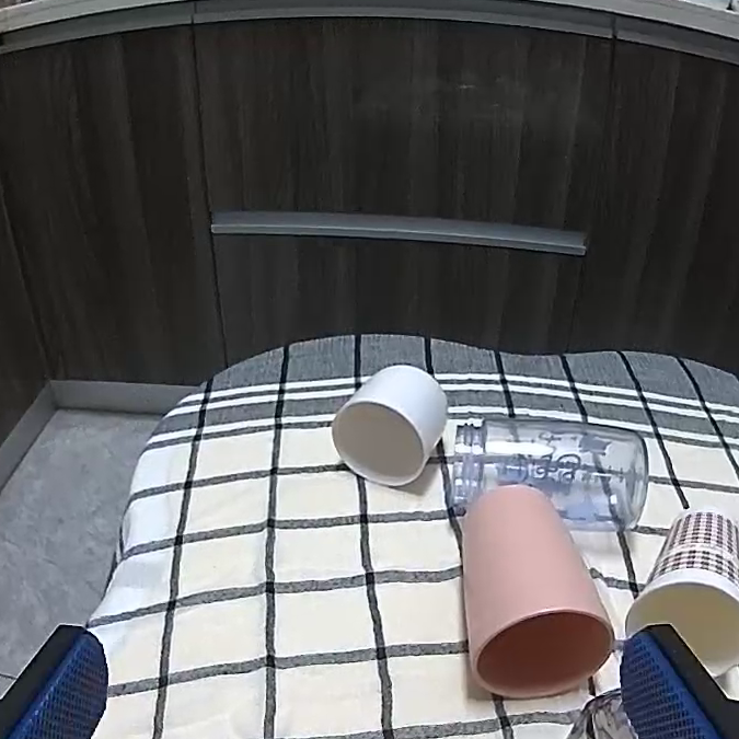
Which way must the white cup near (385, 431) move to reach the pink cup near (508, 545), left or right?

right

Is a finger opening of 4 cm too small for the white cup near (385, 431)?

Yes.

To get to the pink cup near (508, 545), does the white cup near (385, 431) need to travel up or down in the frame?

down

Based on the image, is the pink cup near (508, 545) less than 20 cm across?

Yes.

